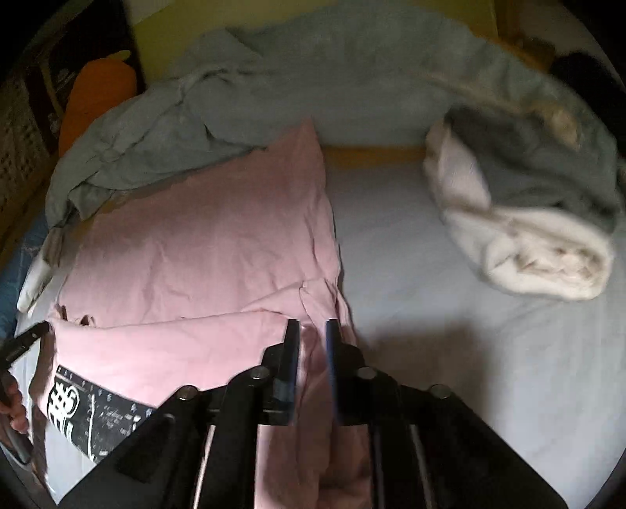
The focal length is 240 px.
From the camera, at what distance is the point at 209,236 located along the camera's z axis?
8.93 inches

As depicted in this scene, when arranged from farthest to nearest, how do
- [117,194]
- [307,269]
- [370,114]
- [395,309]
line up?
[117,194], [370,114], [307,269], [395,309]

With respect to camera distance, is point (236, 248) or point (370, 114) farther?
point (370, 114)

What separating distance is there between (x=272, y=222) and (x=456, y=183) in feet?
0.527

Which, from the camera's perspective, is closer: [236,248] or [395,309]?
[395,309]

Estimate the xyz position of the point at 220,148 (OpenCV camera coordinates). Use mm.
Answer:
(-151, -193, 344)

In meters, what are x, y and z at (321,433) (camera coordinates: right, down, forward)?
(0.005, 0.086, 0.100)

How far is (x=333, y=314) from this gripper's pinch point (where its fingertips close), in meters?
0.020

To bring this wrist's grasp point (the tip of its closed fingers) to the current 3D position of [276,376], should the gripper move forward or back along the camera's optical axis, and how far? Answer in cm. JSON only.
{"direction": "back", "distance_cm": 5.2}

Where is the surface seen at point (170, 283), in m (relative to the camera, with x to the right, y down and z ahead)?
(-0.134, 0.018, 0.200)

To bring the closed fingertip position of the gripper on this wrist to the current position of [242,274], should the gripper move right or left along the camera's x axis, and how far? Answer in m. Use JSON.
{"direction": "left", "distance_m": 0.055}

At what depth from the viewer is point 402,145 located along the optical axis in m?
0.268

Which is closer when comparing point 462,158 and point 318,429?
point 318,429

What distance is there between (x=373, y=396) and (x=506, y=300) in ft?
0.455

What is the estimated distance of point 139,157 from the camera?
39.1cm

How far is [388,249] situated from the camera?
179 mm

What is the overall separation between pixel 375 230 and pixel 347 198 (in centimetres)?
5.2

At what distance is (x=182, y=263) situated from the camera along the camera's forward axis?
0.694ft

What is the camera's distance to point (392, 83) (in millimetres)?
255

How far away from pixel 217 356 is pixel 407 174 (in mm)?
249

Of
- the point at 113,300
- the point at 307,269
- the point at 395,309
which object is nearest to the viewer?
the point at 395,309

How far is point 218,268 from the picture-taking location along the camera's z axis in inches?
7.71

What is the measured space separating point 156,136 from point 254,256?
16.51 inches

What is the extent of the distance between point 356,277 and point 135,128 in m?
0.590

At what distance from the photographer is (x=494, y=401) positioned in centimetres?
9.3

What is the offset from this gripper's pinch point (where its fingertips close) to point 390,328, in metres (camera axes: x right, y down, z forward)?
(0.048, 0.003, 0.011)

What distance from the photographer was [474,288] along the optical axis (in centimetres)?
14.3
